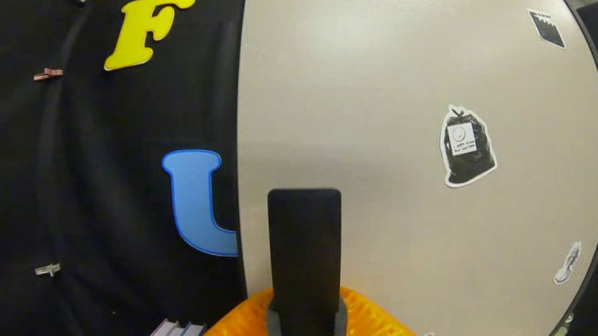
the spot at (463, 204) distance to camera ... 16.4 centimeters
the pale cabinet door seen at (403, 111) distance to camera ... 16.5 centimeters
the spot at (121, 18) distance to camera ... 60.3 centimeters
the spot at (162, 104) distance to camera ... 62.2 centimeters
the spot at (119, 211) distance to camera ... 59.8 centimeters
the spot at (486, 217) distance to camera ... 16.4 centimeters
